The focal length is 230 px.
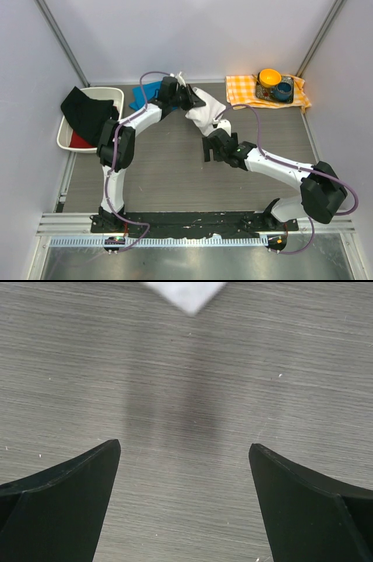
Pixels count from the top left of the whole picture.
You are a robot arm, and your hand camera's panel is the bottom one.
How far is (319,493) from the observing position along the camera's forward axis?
72 millimetres

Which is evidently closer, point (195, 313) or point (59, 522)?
point (59, 522)

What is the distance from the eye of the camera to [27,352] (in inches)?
8.43

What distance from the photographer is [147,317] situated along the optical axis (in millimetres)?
208

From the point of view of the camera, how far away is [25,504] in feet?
0.211

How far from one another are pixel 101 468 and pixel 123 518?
0.461 ft

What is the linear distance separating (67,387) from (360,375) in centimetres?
27.8

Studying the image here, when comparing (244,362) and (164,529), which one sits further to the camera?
(164,529)

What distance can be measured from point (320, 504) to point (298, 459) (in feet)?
0.550

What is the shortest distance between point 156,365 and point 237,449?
112 mm

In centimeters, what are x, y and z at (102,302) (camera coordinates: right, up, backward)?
(-7.7, 10.9, -20.6)

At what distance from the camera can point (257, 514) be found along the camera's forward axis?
0.233m

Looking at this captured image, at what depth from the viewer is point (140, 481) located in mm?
231

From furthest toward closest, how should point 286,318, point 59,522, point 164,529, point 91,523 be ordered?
point 164,529, point 286,318, point 91,523, point 59,522

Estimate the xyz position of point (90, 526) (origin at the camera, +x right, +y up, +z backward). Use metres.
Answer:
(-0.046, -0.049, -0.107)

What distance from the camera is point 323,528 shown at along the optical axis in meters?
0.070

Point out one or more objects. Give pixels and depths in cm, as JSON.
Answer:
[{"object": "white shirt", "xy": [186, 294], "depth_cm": 20.3}]

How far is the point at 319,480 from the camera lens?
85 millimetres
